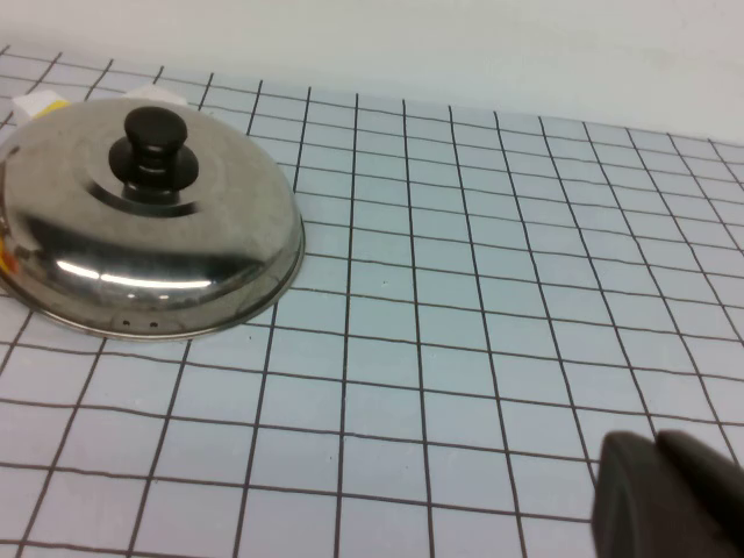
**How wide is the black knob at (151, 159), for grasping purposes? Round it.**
5 cm

